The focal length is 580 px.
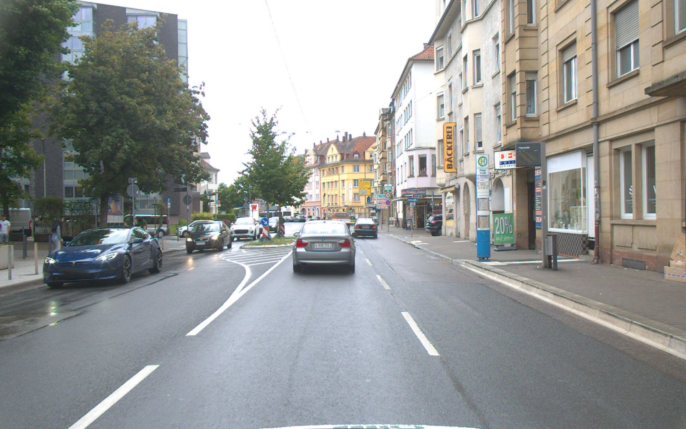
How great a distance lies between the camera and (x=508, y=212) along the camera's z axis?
2607 cm

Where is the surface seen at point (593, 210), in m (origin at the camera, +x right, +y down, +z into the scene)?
(7.65, -0.03, 18.00)

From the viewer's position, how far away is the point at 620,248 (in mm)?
15863

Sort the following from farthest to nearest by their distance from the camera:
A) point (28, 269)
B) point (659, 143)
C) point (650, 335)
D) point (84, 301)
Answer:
point (28, 269) → point (659, 143) → point (84, 301) → point (650, 335)

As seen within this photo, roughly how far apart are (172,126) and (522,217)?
17.1 m

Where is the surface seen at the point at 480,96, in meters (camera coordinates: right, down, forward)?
(6.81, -5.67, 29.96)

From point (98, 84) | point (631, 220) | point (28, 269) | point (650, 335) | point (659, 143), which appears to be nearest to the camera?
point (650, 335)

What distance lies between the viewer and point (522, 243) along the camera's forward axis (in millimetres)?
24742

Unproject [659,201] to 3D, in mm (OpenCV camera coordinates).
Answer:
(7426, -217, 13784)

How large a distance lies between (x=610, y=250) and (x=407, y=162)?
41.3 metres

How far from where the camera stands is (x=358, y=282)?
45.1 feet

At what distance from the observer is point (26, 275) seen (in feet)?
58.6

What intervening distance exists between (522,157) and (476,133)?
14541mm

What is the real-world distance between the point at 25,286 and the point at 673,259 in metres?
16.0

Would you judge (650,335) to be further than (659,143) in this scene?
No

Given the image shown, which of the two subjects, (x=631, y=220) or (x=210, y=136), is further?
(x=210, y=136)

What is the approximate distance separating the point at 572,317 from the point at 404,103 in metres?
56.4

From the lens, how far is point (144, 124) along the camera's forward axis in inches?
1136

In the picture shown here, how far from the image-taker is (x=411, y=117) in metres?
58.6

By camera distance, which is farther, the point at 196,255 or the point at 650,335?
the point at 196,255

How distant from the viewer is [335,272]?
15539 mm

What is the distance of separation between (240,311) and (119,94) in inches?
903

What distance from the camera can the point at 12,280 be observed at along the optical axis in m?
16.3
